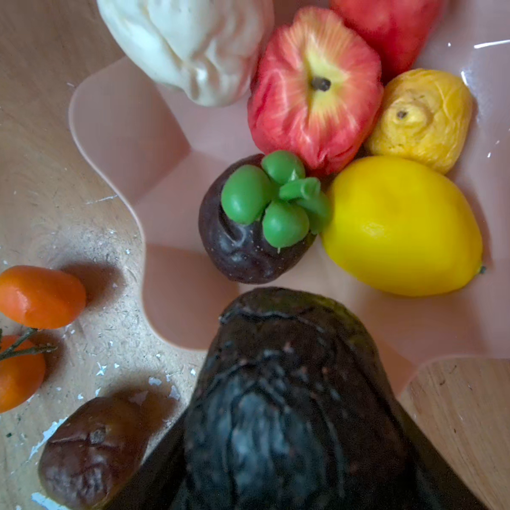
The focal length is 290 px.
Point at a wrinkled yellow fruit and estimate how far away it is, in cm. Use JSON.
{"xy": [422, 117], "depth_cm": 13.7}
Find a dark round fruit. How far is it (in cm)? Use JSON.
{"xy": [256, 225], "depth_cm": 12.5}
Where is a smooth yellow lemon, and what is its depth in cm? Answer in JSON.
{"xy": [403, 225], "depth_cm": 12.8}
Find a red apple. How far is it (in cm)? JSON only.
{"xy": [314, 87], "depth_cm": 12.7}
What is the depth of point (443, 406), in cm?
20.5
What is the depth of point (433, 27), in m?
0.146
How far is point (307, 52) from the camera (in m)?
0.125
